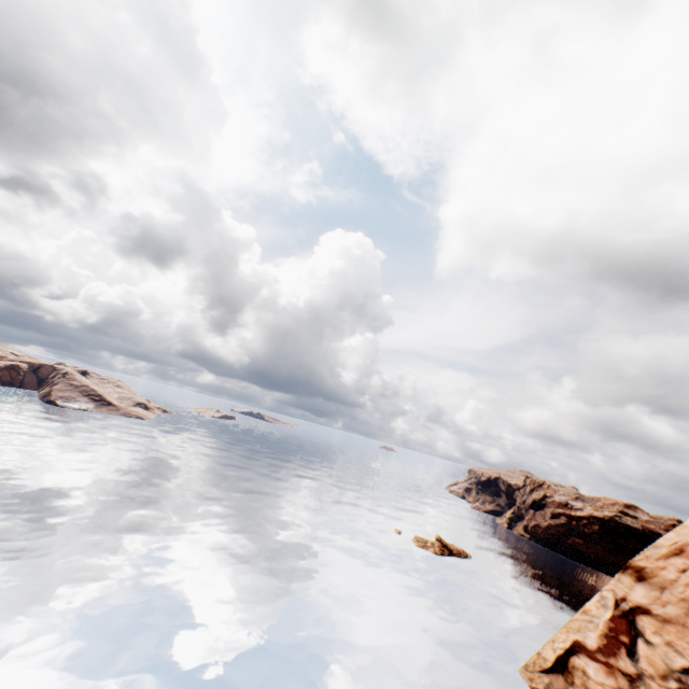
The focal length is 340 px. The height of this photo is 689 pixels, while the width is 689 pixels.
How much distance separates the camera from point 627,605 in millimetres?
33594

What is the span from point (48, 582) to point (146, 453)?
50922 millimetres

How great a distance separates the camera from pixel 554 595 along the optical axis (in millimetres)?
52812

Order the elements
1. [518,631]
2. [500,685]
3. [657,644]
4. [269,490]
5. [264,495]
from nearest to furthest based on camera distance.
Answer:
[500,685], [657,644], [518,631], [264,495], [269,490]

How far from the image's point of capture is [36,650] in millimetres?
20609

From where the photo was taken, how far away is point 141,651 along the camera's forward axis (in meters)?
22.6

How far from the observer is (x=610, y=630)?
3172 centimetres

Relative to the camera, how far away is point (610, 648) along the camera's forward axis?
1200 inches

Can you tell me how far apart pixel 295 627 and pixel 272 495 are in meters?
39.3

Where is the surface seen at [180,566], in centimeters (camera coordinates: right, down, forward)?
(-1608, 2178, 3375)

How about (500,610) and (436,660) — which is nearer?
(436,660)

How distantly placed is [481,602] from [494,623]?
5049mm

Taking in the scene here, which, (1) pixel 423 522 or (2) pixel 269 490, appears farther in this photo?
(1) pixel 423 522

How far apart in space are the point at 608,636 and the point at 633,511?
184 ft

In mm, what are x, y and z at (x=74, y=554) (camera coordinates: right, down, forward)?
(-24402, 19044, 31172)

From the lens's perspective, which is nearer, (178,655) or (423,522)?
(178,655)

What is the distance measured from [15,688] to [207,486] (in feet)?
148

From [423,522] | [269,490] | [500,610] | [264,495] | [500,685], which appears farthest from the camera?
[423,522]

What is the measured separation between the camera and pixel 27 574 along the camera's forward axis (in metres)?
27.0

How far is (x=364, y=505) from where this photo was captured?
78.7 m

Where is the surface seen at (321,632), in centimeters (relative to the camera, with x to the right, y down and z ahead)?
(-197, 2452, 2933)

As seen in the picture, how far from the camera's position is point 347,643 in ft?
94.5

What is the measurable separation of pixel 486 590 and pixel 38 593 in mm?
50396
